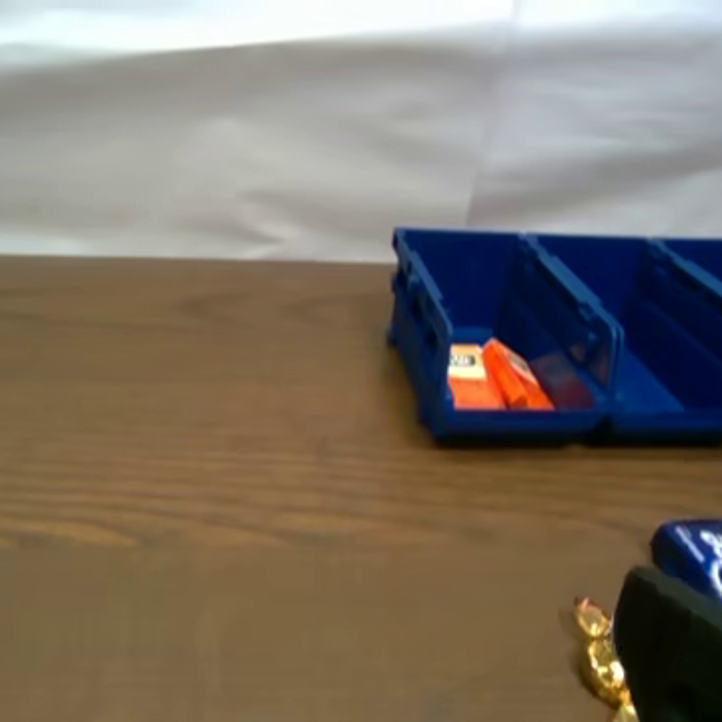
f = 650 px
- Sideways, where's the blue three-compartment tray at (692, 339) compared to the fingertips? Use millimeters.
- Right by 250 millimeters.
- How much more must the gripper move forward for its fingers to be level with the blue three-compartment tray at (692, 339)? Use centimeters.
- Roughly 34.1 centimeters.
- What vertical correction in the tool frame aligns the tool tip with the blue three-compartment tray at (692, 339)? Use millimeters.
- Down by 106 millimeters.
